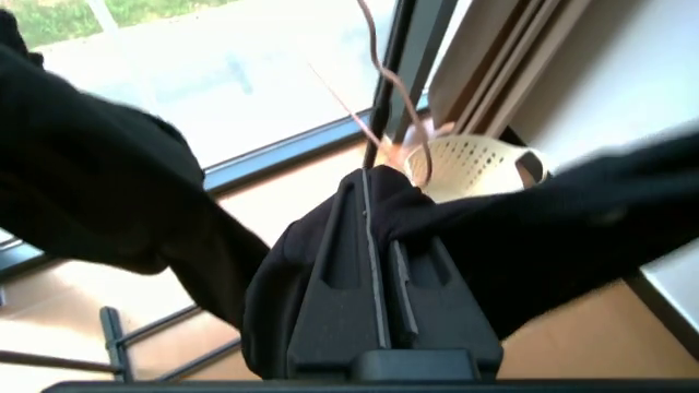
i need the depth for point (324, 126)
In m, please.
Approximately 1.529 m.
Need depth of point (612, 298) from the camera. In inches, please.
Approximately 48.4 in.
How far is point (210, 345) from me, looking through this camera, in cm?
It's 110.5 cm away.
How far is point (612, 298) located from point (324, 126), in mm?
My estimate is 1260 mm.
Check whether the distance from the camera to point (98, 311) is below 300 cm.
yes
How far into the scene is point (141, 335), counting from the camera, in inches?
That's 43.3 in.
